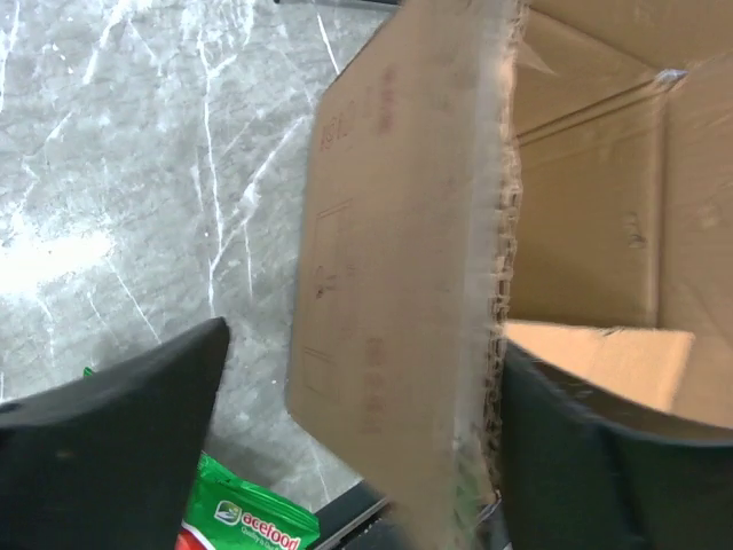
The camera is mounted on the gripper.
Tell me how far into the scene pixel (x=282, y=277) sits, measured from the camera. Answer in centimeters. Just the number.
36.3

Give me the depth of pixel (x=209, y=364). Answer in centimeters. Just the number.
13.2

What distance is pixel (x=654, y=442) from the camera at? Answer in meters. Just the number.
0.054

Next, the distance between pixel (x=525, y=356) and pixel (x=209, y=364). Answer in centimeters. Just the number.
8.8

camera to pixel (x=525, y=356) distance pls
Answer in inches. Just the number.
4.3

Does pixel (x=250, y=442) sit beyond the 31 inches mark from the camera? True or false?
false

